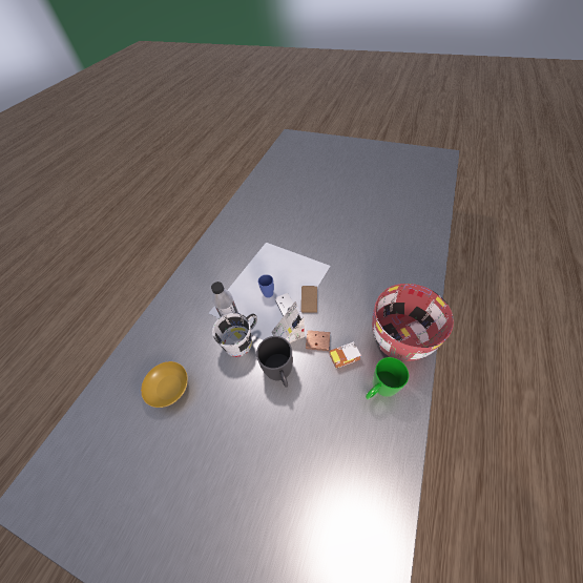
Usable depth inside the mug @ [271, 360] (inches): 3.5
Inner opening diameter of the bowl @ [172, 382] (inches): 4.5
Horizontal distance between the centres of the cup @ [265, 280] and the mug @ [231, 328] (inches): 7.2
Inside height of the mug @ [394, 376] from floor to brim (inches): 2.8
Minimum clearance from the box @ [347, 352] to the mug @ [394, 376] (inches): 2.0
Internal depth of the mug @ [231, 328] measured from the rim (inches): 3.3
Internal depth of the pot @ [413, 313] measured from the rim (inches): 4.7
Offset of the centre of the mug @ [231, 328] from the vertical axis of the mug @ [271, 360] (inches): 5.2
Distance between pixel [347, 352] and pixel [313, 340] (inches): 3.8
